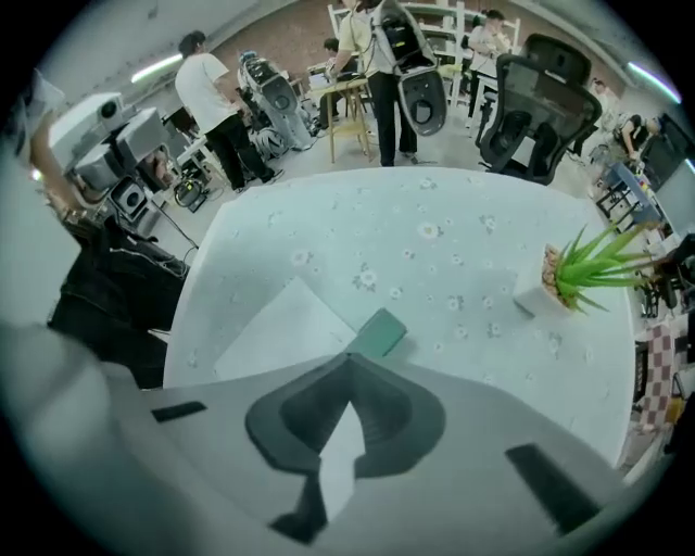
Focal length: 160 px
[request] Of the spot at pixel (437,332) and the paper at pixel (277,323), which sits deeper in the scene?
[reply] the paper at pixel (277,323)
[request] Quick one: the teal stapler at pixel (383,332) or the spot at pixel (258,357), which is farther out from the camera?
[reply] the spot at pixel (258,357)
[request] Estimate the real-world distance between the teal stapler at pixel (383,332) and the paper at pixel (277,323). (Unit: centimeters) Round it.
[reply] around 11 cm
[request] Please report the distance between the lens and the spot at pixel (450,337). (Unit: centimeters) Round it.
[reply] around 12 cm
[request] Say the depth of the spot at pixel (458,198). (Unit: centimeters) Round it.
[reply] around 17 cm
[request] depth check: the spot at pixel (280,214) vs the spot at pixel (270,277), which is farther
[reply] the spot at pixel (280,214)
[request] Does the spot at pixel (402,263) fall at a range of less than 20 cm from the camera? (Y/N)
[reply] Y
